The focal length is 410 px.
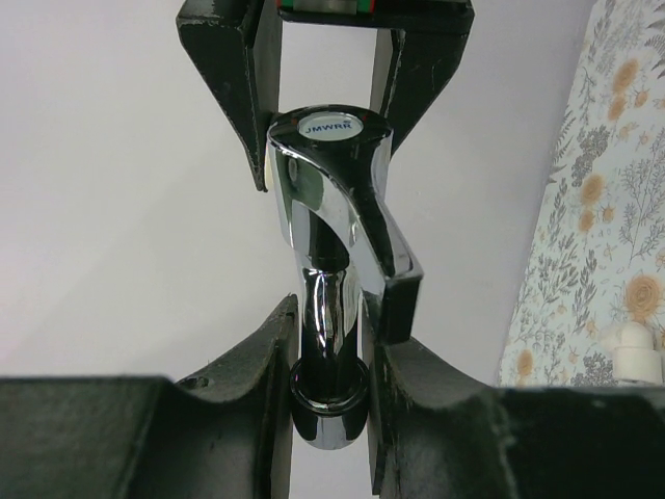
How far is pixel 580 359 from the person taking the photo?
48.4 cm

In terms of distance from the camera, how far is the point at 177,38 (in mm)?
601

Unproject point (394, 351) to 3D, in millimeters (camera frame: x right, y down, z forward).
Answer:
(12, 23, 91)

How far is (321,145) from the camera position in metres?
0.091

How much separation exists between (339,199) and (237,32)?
79 millimetres

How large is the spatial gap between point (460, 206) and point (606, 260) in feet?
0.746

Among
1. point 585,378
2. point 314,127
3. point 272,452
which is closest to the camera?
point 585,378

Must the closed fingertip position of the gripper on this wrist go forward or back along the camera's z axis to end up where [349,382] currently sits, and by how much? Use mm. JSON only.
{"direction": "back", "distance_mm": 36}

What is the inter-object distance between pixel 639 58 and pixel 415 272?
0.598 m

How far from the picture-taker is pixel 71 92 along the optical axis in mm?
598

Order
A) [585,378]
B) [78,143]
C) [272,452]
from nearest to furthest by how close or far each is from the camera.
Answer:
[585,378], [272,452], [78,143]

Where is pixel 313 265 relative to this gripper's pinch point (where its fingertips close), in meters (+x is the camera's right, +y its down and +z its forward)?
(-0.004, -0.016, -0.047)

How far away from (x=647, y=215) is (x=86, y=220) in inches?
28.97

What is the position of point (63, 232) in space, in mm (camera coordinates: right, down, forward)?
(-417, -28, 612)

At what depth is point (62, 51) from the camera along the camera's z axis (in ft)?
1.944

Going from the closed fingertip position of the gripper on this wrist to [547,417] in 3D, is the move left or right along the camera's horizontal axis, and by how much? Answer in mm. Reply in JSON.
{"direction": "right", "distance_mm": 18}

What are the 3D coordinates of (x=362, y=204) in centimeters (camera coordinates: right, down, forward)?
(0.5, -1.0, 8.4)

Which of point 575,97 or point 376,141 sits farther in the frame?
point 575,97

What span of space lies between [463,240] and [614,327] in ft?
0.914

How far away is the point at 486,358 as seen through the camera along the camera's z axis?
0.669m

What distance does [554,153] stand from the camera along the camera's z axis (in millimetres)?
640

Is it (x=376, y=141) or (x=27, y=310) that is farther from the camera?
(x=27, y=310)

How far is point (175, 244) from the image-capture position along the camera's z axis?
625 mm

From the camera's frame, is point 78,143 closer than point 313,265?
No

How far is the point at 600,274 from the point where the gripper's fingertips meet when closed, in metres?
0.458

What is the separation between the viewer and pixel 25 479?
1.14 inches

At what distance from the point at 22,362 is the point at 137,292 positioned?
210mm
